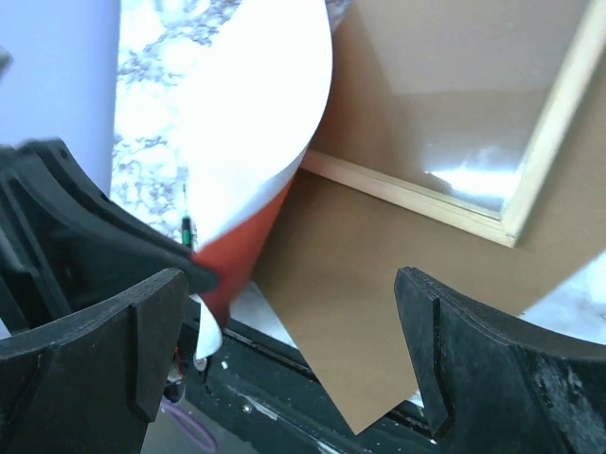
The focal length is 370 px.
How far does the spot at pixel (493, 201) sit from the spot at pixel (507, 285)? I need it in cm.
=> 6.5 cm
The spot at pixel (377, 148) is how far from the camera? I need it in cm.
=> 35.1 cm
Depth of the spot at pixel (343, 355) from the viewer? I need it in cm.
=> 37.7 cm
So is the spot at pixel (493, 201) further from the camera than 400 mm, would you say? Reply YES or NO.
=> NO
